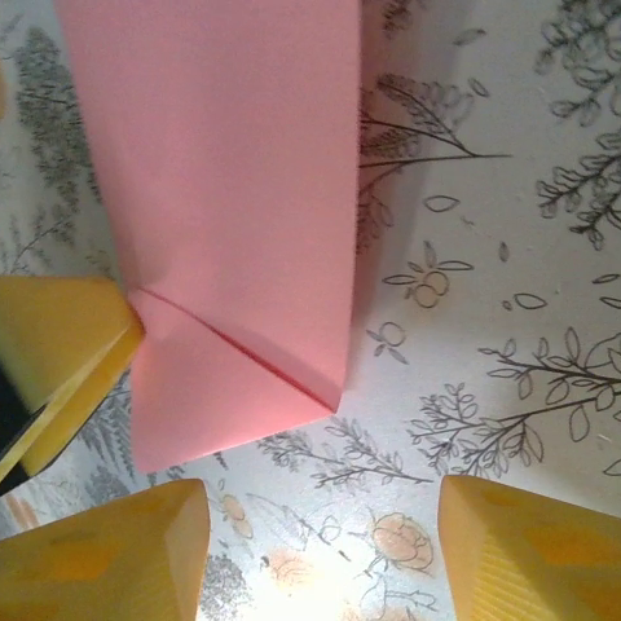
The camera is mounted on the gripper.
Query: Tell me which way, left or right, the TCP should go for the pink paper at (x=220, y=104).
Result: left
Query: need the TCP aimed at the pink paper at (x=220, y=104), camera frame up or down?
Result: up
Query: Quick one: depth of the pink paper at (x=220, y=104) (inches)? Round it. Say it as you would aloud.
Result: five inches
